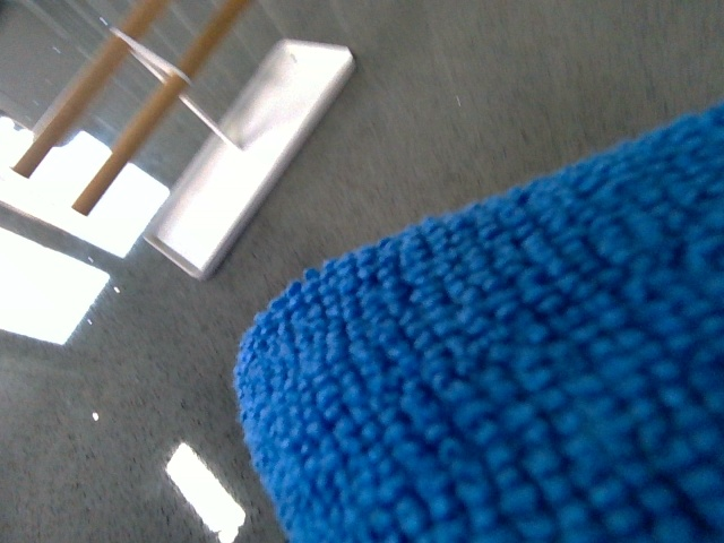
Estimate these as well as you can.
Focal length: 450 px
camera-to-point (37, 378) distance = 43 cm
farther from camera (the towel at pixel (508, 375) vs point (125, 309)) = point (125, 309)
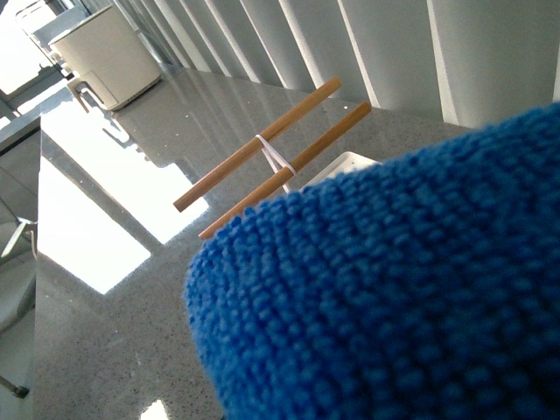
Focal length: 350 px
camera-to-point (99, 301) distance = 55 cm
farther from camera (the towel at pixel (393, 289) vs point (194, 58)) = point (194, 58)
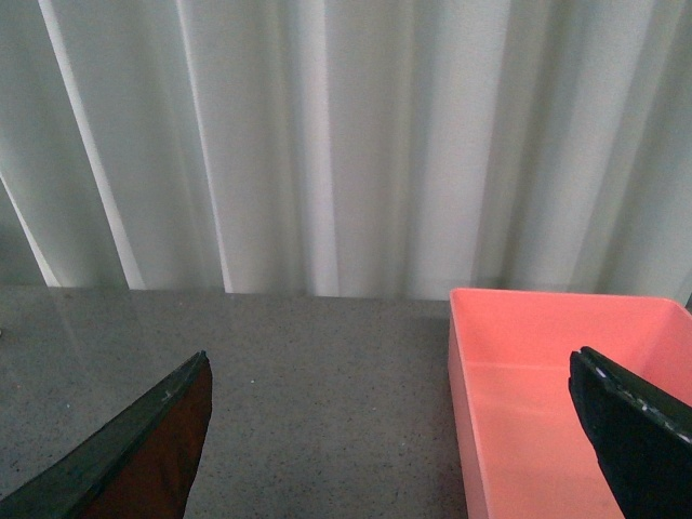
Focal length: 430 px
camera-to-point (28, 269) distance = 69 cm
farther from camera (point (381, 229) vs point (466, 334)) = point (381, 229)
